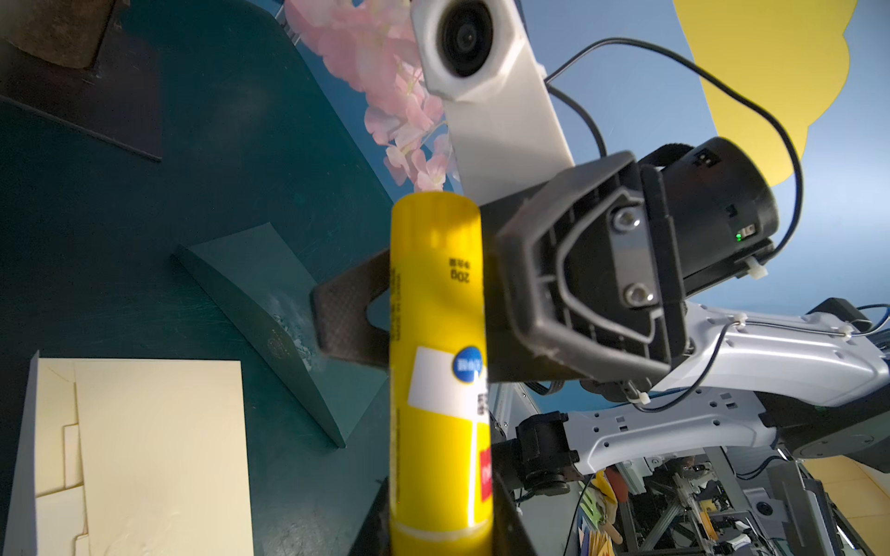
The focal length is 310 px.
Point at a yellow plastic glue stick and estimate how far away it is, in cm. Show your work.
Pixel: (437, 336)
Edge pixels: (389, 374), (486, 373)
Apparent size = √((486 - 389)² + (374 - 373)²) = 97 px
Actual size ≈ 2.4 cm
Depth = focal length × actual size / apparent size = 310 × 2.4 / 97 = 7.7 cm
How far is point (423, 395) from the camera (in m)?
0.073
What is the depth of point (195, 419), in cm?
22.2
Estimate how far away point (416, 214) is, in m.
0.079
